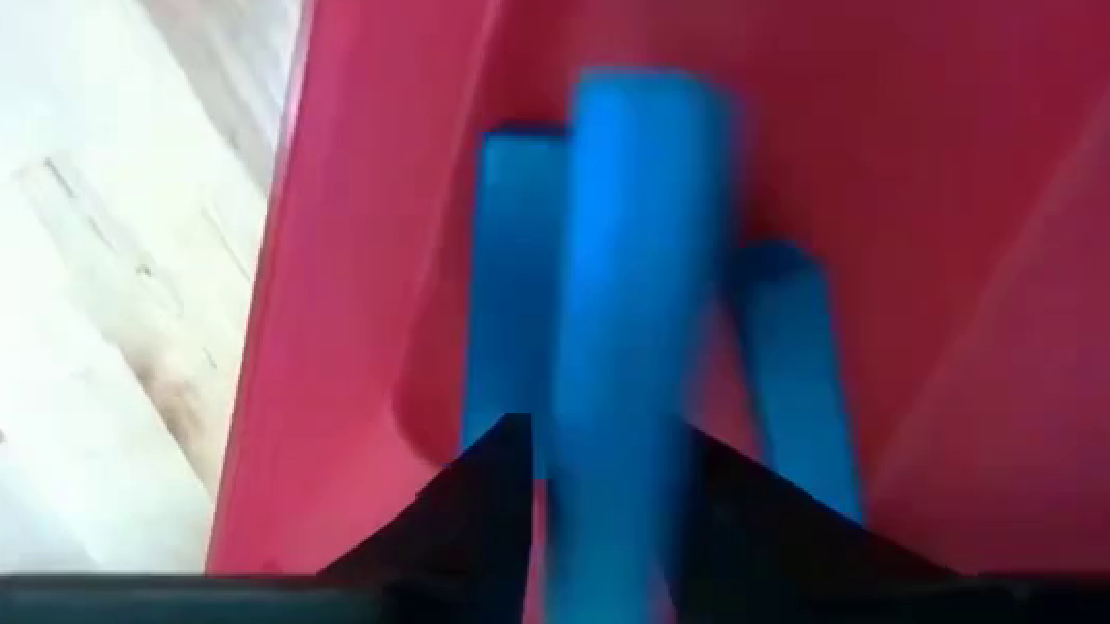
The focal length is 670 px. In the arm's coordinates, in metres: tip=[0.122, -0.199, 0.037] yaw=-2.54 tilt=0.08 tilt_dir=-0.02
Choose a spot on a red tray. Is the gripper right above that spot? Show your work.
Red tray: pixel (1011, 137)
Spot straight below the gripper: (582, 445)
Offset right in the picture: about 0.079 m
Offset up in the picture: about 0.048 m
Picture right, in the arm's axes = (cos(yaw), sin(yaw)) = (cos(-2.54), sin(-2.54)) = (-0.824, -0.566)
Picture up, in the arm's axes = (-sin(yaw), cos(yaw)) = (0.566, -0.824)
Move = offset right * picture right + offset up * picture up = 0.079 * (-0.824, -0.566) + 0.048 * (0.566, -0.824) = (-0.038, -0.084) m
Target = tip + move = (0.122, -0.199) + (-0.038, -0.084) = (0.084, -0.283) m
Length of the move = sqrt((-0.038)^2 + (-0.084)^2) = 0.092 m
Lined up (within 0.02 m)? 0.092 >= 0.02, so no
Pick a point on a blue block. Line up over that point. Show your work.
Blue block: pixel (623, 344)
Spot straight below the gripper: (582, 445)
Offset right in the picture: about 0.004 m
Offset up in the picture: about 0.025 m
Picture right, in the arm's axes = (cos(yaw), sin(yaw)) = (cos(-2.54), sin(-2.54)) = (-0.824, -0.566)
Picture up, in the arm's axes = (-sin(yaw), cos(yaw)) = (0.566, -0.824)
Move = offset right * picture right + offset up * picture up = 0.004 * (-0.824, -0.566) + 0.025 * (0.566, -0.824) = (0.011, -0.023) m
Target = tip + move = (0.122, -0.199) + (0.011, -0.023) = (0.133, -0.222) m
Length of the move = sqrt(0.011^2 + (-0.023)^2) = 0.025 m
Lined up before moving (within 0.02 m)? 0.025 >= 0.02, so no
